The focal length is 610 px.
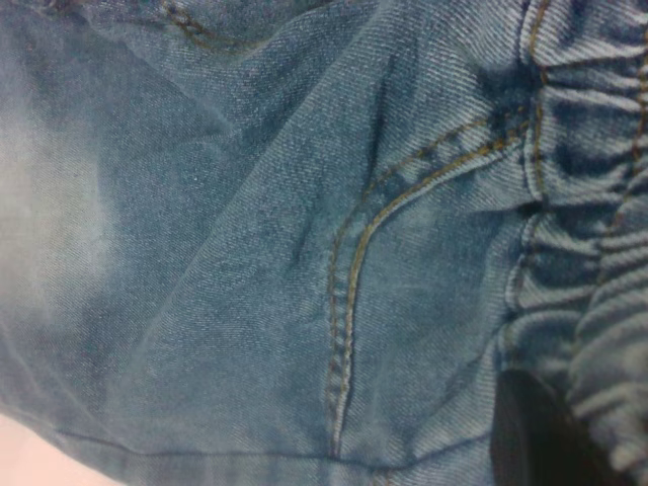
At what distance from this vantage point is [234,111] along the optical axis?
179mm

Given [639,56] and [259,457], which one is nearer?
[639,56]

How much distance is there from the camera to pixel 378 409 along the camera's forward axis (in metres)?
0.171

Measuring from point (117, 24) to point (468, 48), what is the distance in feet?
0.449

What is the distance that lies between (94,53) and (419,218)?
0.493ft

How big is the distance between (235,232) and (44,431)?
6.72 inches

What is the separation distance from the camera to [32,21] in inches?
10.24

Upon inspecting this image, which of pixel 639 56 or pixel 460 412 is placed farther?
pixel 460 412

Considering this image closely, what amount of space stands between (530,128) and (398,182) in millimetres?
35

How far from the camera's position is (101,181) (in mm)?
242

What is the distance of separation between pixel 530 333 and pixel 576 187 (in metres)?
0.033

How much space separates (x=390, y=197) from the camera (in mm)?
155

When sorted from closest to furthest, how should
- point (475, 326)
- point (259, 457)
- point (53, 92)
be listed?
point (475, 326), point (259, 457), point (53, 92)

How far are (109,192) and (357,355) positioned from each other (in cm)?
12.3

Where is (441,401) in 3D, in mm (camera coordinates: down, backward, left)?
(39, -159, -32)

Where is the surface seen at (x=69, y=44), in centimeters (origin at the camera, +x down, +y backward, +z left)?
(-8.1, -24.3, 9.8)

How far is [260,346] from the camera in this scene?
0.189 m

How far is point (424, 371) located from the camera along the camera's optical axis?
6.33 inches

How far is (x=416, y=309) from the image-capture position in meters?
0.161

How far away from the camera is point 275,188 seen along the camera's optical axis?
0.544 ft

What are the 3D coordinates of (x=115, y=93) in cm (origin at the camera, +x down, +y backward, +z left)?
(-5.7, -22.7, 7.4)

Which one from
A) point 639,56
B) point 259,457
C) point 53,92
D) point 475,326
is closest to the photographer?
point 639,56
